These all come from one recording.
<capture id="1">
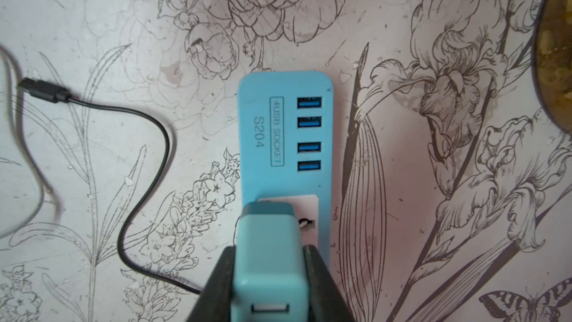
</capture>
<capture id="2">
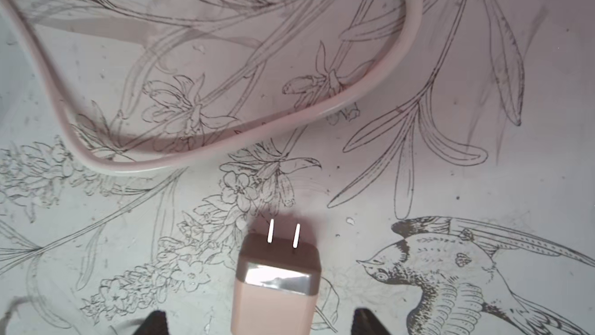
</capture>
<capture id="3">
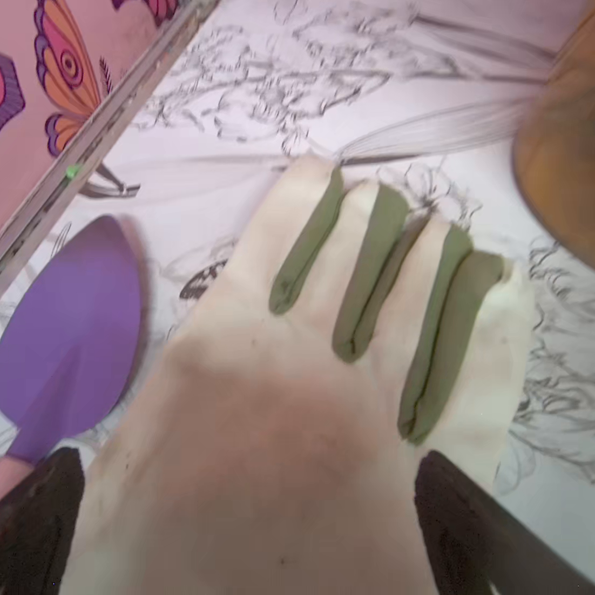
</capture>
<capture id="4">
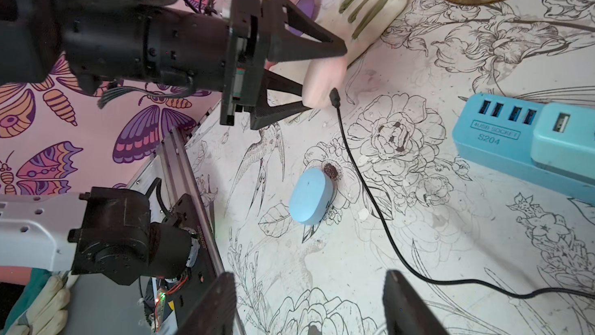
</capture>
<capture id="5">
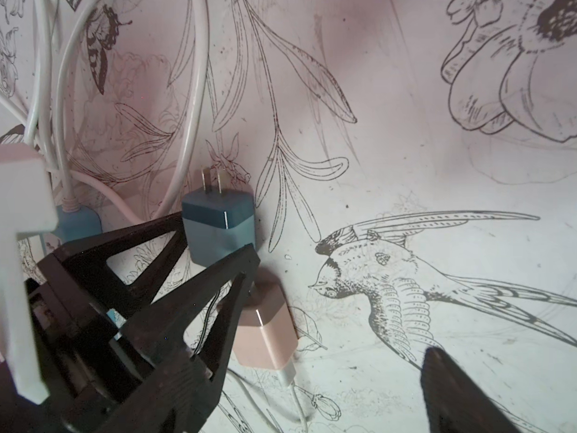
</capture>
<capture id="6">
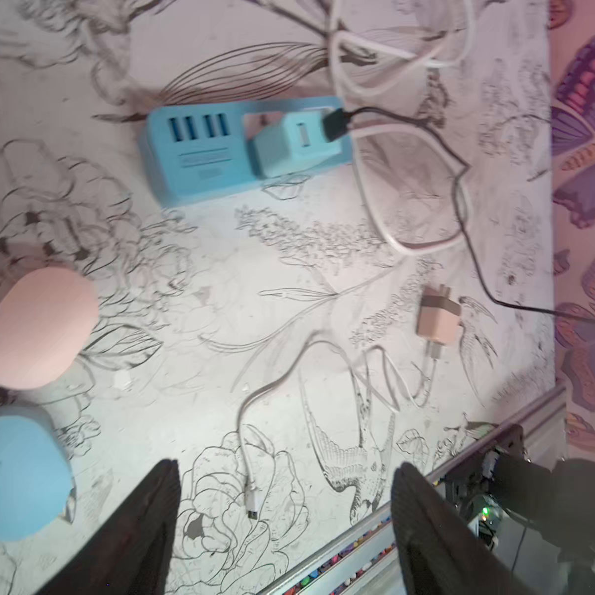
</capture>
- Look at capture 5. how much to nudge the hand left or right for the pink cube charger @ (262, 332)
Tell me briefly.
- Around 1.1 inches left.
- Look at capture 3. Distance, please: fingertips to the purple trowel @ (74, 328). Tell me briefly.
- Something like 4.6 inches.
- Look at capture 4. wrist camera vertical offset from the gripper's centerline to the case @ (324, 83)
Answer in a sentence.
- Nudge it 0.6 inches up.
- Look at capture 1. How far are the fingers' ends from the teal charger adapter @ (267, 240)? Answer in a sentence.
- It measures 0.5 inches.
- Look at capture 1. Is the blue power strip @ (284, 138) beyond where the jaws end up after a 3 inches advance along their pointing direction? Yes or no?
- no
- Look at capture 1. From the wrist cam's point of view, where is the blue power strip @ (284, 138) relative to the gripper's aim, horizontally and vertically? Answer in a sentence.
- The offset is 0.3 inches right and 1.2 inches up.
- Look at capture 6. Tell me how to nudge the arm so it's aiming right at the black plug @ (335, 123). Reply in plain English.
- Needs 1.1 inches right and 3.2 inches up to point at the black plug @ (335, 123).
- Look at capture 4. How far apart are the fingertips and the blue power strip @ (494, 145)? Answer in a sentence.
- Distance is 7.5 inches.
